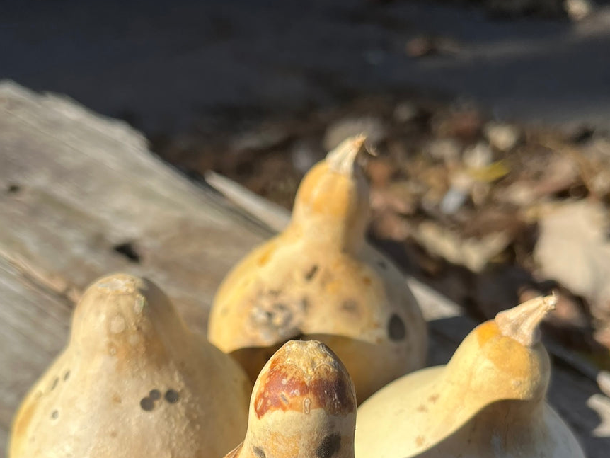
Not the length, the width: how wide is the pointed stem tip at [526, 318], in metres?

0.012m

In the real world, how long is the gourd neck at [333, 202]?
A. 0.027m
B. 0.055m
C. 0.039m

C. 0.039m

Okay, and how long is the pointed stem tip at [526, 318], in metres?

0.020m

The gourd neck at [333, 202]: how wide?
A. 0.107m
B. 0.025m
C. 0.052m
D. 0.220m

B. 0.025m

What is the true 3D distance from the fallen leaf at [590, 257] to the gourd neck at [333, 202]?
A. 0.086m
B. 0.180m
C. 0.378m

C. 0.378m

